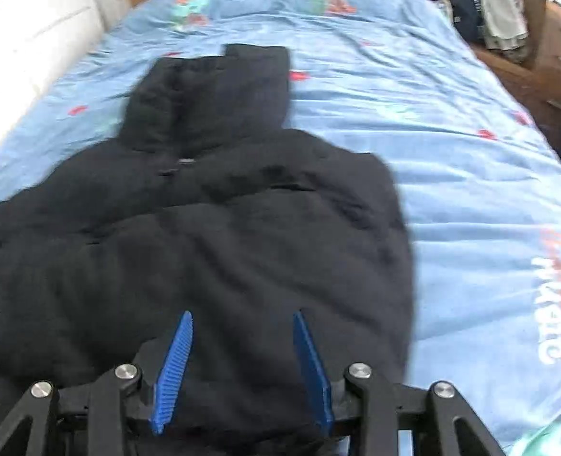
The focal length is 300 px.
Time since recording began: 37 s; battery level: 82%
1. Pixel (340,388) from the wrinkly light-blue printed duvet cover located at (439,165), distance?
39.0 centimetres
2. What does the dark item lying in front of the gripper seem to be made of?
It seems to be made of soft, slightly puffy fabric.
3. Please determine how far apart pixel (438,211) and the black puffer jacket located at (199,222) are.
27.8 centimetres
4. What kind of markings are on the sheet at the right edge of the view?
White lettering and colourful printed shapes
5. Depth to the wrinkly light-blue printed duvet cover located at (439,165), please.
37.2 centimetres
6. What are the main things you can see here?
A black garment, a printed bedsheet and gripper fingers
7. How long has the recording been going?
The recording has been going for 37 seconds.
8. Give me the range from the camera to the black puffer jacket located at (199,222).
21.5 centimetres
